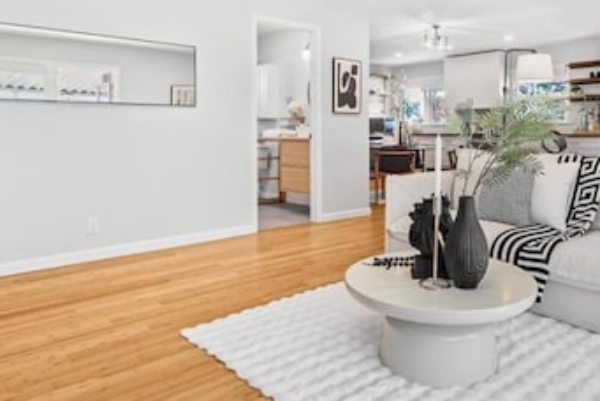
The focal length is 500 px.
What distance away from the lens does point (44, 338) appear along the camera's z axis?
8.98ft

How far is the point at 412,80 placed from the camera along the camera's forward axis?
10460 millimetres

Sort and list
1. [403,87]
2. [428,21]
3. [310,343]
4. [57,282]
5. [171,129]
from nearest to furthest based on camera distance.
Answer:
1. [310,343]
2. [57,282]
3. [171,129]
4. [428,21]
5. [403,87]

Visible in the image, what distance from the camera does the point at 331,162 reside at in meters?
5.53

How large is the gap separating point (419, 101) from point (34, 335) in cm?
894

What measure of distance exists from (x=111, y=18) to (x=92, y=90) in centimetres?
58

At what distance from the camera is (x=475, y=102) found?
8.62m

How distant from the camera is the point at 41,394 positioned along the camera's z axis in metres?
2.20

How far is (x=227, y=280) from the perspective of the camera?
3495 millimetres

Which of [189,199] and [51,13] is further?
[189,199]

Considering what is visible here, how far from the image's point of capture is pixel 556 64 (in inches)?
304

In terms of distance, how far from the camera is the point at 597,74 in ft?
23.4

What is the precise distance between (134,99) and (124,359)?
2370 mm

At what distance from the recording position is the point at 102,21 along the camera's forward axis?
13.0 feet

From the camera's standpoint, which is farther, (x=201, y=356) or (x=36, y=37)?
(x=36, y=37)

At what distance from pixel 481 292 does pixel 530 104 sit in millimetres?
818

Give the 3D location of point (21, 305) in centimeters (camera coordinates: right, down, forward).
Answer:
(-153, 56, 324)

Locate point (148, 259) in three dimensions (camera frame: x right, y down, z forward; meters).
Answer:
(-1.10, 0.41, 4.13)

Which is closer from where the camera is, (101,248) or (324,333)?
(324,333)

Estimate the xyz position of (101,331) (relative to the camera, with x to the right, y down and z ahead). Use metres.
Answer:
(-0.95, 0.62, 2.78)

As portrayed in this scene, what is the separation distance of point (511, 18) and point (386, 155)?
7.99 ft

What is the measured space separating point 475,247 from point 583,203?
4.08 ft

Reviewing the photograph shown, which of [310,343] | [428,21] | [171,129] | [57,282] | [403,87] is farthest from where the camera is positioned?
[403,87]
